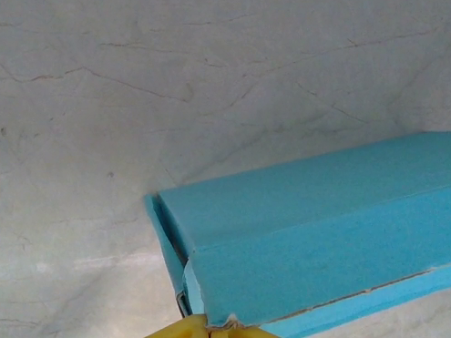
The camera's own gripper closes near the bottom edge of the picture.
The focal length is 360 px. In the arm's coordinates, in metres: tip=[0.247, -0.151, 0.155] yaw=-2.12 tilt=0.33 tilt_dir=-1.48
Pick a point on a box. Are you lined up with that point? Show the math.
Box: pixel (340, 226)
Where the gripper would land: (152, 209)
Gap right in the picture ~ 0.052 m
Gap up in the picture ~ 0.018 m, ignoring height (the point only appears below the landing spot because of the viewpoint)
Picture right, in the arm's axes = (cos(yaw), sin(yaw)) = (cos(-2.12), sin(-2.12)) = (-0.522, -0.853)
Picture up, in the arm's axes = (-sin(yaw), cos(yaw)) = (0.853, -0.522)
Move = gap right * picture right + gap up * picture up = 0.052 * (-0.522, -0.853) + 0.018 * (0.853, -0.522) = (-0.012, -0.054) m
New position = tip + move = (0.247, -0.151) + (-0.012, -0.054) = (0.235, -0.205) m
Distance to move = sqrt((-0.012)**2 + (-0.054)**2) = 0.055 m
Lined up (within 0.02 m)? 0.055 >= 0.02, so no
